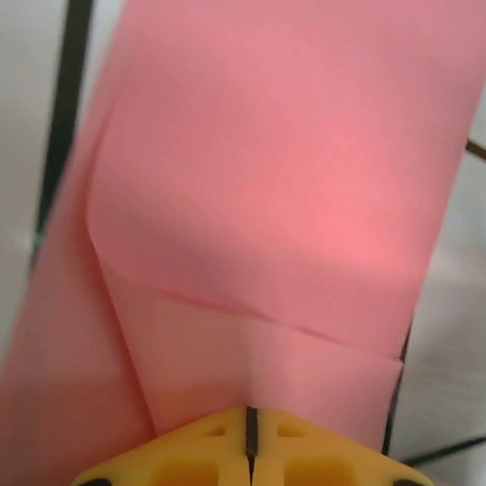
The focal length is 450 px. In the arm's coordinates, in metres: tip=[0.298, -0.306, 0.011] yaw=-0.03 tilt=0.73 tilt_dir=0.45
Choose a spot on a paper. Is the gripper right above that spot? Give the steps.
Paper: at (316, 195)
Going straight down, the gripper lands at: (242, 423)
Error right in the image ≈ 0.020 m
Error up in the image ≈ 0.049 m
Image right, in the arm's axes = (cos(yaw), sin(yaw)) = (cos(-0.03), sin(-0.03)) = (1.000, -0.030)
Image up, in the arm's axes = (-sin(yaw), cos(yaw)) = (0.030, 1.000)
Move = error right * image right + error up * image up = 0.020 * (1.000, -0.030) + 0.049 * (0.030, 1.000) = (0.021, 0.048) m
Goal = tip + move = (0.298, -0.306) + (0.021, 0.048) = (0.319, -0.258) m
Distance to move = sqrt(0.021^2 + 0.048^2) = 0.052 m
Lined up (within 0.02 m)? 0.052 >= 0.02, so no
